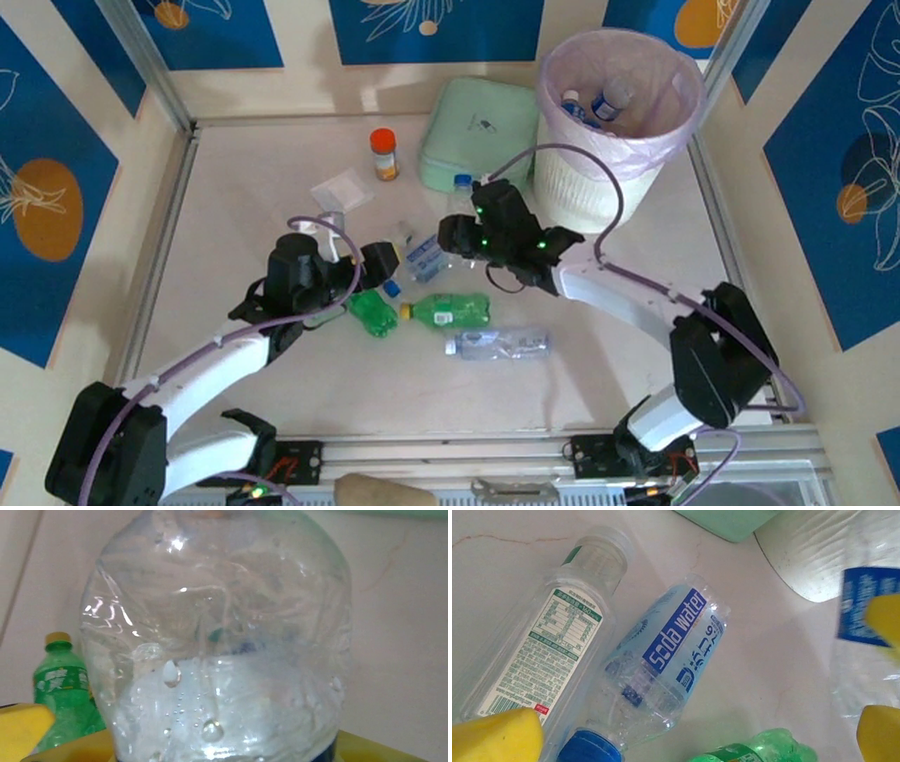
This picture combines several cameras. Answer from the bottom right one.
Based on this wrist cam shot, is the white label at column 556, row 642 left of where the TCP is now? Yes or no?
yes
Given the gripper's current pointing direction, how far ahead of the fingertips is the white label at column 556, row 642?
64 mm
